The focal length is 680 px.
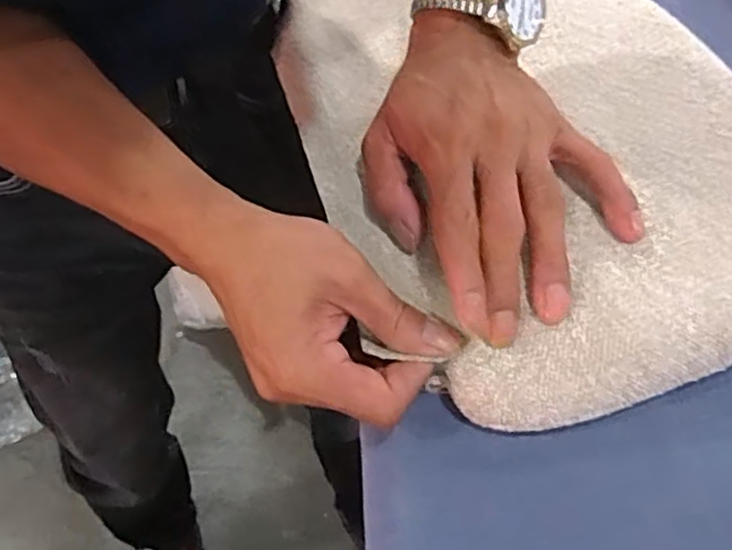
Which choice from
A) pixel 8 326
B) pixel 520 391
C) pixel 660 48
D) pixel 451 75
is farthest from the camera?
pixel 8 326

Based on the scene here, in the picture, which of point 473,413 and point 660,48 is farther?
point 660,48

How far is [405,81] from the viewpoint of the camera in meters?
0.337

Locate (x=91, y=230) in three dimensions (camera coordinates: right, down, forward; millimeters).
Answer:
(-217, -35, 518)

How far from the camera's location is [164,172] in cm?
31.2

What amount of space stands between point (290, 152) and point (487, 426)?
29.8 cm

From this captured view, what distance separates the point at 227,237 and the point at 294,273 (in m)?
0.036

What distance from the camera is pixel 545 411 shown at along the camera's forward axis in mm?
295

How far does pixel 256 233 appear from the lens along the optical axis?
0.302m

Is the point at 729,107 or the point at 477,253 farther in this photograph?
the point at 729,107

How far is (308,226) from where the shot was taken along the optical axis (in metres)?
0.312

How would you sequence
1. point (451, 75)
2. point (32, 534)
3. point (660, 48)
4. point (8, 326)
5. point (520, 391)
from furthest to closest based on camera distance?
point (32, 534)
point (8, 326)
point (660, 48)
point (451, 75)
point (520, 391)

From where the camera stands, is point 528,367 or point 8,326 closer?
point 528,367

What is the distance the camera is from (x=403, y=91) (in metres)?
0.333

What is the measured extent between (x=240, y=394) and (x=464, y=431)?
3.056ft

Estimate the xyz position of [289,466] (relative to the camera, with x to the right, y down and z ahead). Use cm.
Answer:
(-12.6, 31.4, 110.0)

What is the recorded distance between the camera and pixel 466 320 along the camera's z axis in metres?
0.291

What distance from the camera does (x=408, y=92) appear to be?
1.084ft

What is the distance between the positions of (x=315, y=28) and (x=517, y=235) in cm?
26.0

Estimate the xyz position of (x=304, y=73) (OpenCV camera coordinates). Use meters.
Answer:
(-0.041, -0.131, 0.439)

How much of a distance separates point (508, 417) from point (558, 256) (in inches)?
2.90

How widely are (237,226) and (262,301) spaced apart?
39 mm

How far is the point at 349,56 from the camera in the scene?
1.460 feet
